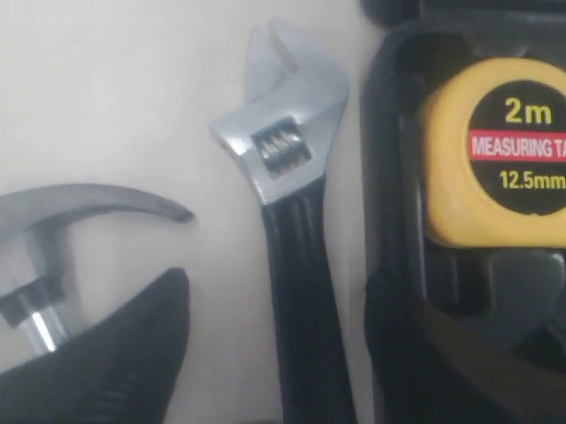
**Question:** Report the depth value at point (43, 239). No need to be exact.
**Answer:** ~13cm.

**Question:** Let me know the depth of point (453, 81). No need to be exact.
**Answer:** ~13cm.

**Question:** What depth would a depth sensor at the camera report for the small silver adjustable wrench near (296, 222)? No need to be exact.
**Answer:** ~15cm.

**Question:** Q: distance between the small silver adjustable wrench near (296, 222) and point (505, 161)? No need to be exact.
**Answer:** ~7cm.

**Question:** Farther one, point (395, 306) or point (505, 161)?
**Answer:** Point (505, 161).

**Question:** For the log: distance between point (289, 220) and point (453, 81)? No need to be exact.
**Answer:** ~7cm.

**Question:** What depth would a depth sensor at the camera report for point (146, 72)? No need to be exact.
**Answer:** ~15cm.

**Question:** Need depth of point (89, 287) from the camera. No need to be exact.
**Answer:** ~14cm.

